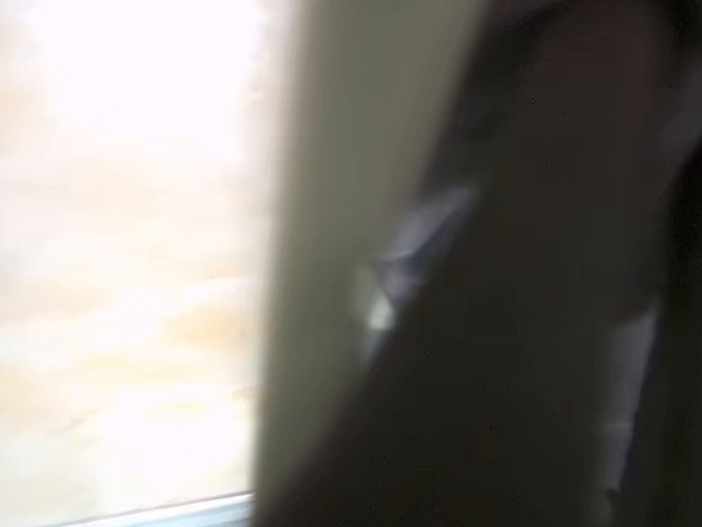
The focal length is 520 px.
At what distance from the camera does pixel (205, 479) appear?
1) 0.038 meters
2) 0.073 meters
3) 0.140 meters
3
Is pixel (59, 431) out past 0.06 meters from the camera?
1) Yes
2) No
1
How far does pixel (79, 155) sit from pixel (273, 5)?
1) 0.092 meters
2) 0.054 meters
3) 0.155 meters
2
